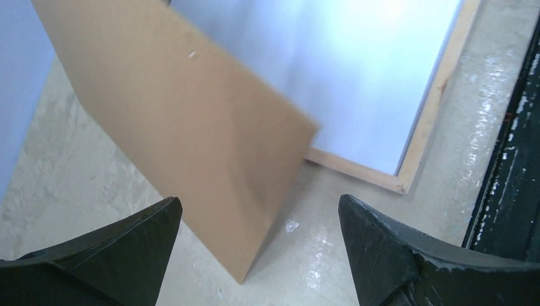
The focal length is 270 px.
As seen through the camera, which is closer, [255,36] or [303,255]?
[303,255]

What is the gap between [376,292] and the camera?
98mm

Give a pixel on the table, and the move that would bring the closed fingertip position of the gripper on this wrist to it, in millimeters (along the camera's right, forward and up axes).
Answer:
(76, 185), offset (-319, 300, -24)

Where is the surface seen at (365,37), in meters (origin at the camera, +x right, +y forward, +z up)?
(0.114, 0.338, 0.146)

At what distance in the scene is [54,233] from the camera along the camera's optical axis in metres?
0.450

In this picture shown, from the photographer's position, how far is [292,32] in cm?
36.9

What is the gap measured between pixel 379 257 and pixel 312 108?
270mm

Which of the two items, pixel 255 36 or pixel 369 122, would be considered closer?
pixel 369 122

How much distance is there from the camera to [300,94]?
35.5 centimetres

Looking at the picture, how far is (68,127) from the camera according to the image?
1.540 feet

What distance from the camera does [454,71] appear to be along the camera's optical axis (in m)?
0.308

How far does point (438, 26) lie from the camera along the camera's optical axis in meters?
0.315

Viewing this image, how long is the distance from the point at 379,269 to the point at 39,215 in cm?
57.8

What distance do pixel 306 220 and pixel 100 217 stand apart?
0.326 meters

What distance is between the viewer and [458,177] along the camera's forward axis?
29.5cm

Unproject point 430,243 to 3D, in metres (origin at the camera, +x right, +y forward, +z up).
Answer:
(0.048, 0.082, -0.027)

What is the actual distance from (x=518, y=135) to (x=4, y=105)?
76.2cm
